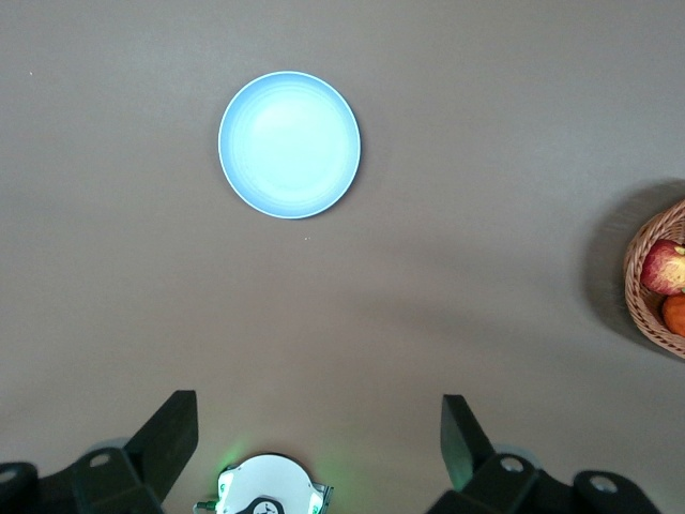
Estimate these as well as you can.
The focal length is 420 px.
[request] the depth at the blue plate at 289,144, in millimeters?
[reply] 599 millimeters.
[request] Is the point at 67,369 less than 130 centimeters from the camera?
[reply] Yes.
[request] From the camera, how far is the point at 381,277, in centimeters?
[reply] 64.7 centimeters.
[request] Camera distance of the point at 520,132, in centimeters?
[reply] 59.1 centimeters.
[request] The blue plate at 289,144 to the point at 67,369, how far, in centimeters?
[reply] 53.9 centimeters.
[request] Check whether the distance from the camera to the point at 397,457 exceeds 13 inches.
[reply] Yes.
